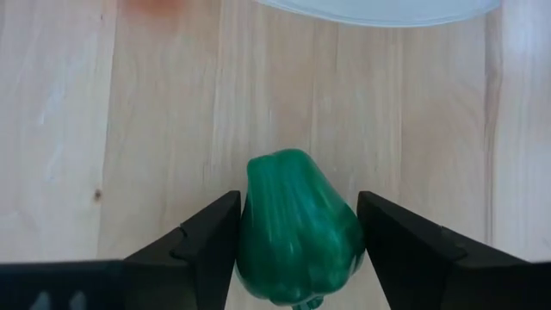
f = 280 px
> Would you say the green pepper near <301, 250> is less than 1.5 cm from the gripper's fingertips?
No
